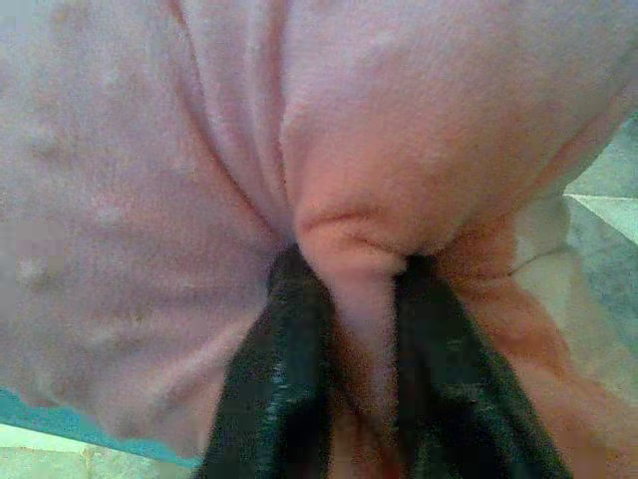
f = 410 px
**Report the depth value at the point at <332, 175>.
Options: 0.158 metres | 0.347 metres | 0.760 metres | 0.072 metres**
0.072 metres

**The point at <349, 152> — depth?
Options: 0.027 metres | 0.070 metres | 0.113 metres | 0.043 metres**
0.070 metres

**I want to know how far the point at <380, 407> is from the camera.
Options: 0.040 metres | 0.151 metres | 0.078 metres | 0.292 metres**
0.078 metres

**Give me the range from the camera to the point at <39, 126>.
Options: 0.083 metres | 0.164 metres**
0.083 metres

